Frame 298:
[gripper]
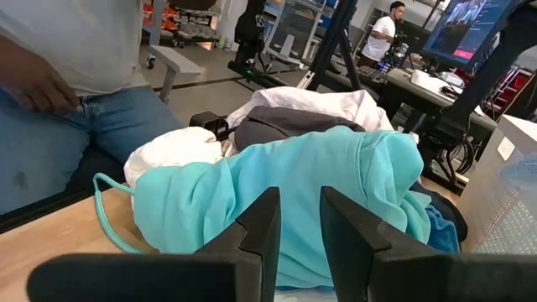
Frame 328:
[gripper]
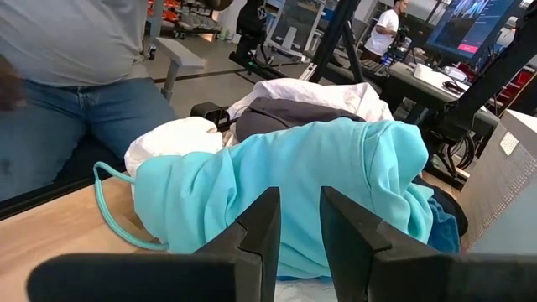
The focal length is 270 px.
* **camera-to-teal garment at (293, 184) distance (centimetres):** 20
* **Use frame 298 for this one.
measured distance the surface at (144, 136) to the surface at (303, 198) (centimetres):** 56
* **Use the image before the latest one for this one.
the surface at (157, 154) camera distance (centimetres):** 33
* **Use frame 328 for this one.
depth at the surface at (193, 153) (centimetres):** 27
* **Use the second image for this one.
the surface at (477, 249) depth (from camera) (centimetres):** 41
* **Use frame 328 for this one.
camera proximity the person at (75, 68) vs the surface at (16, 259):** surface at (16, 259)
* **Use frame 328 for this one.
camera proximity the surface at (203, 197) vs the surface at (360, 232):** surface at (360, 232)
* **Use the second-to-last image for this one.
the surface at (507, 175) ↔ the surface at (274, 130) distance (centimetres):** 37
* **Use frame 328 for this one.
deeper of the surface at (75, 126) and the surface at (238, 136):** surface at (75, 126)
